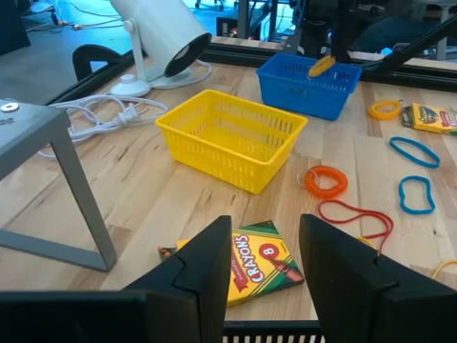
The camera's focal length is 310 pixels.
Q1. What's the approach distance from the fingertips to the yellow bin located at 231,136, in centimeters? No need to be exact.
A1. 33

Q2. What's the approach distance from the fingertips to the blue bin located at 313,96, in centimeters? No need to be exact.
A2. 39

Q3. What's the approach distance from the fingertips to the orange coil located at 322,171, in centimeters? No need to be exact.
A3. 27

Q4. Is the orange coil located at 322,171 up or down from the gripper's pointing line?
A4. down

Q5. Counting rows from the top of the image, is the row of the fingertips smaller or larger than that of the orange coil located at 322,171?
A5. larger

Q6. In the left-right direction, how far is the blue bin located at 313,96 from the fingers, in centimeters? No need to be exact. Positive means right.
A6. +10

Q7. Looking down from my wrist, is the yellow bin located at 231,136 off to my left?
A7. yes

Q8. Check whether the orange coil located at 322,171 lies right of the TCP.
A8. yes

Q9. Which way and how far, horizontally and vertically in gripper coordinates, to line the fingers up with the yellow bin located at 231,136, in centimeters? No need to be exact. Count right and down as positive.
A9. (-2, +4)

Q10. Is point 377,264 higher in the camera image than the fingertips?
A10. no

